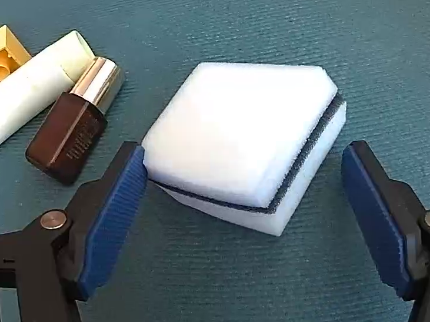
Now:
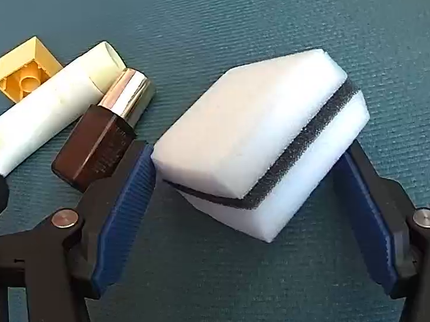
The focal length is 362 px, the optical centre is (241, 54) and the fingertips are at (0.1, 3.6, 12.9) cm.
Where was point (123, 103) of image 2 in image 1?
[95, 91]
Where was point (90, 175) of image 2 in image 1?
[65, 162]
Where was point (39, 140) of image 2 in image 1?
[11, 127]
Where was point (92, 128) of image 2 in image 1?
[65, 116]
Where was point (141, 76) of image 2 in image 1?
[112, 64]
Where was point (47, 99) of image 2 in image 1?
[19, 87]
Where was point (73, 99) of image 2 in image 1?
[44, 86]
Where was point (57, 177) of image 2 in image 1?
[31, 164]
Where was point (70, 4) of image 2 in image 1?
out of view
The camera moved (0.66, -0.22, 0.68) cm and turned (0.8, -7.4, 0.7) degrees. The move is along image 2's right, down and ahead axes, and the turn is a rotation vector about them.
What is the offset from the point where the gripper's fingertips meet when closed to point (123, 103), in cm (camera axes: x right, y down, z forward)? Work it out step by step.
Same point in image 1: (95, 91)
Lens distortion: too large to triangulate
Depth by eye ≈ 15.0 cm
Right of the camera ≈ -5.1 cm
Down from the camera ≈ 2.2 cm
Offset = (right, down, depth) - fingertips = (-5.1, 2.2, 15.0) - (0.1, 3.6, 12.9) = (-5.2, -1.4, 2.1) cm
If I closed now, would that point be between the fingertips? no
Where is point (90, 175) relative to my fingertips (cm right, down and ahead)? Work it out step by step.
Same point in image 1: (65, 162)
Lens distortion: too large to triangulate
Depth by eye ≈ 13.2 cm
Right of the camera ≈ -6.2 cm
Down from the camera ≈ 5.0 cm
Offset = (right, down, depth) - fingertips = (-6.2, 5.0, 13.2) - (0.1, 3.6, 12.9) = (-6.3, 1.4, 0.3) cm
If I closed now, would that point be between the fingertips? no
